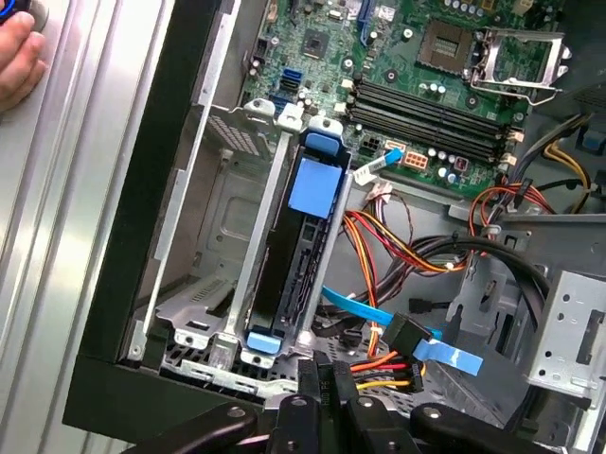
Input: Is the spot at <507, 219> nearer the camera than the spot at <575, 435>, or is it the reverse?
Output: The spot at <575, 435>
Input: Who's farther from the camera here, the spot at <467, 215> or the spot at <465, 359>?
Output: The spot at <467, 215>
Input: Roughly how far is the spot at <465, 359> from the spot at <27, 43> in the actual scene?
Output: Roughly 39.8 centimeters
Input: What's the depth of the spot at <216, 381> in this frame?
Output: Roughly 18.1 centimeters
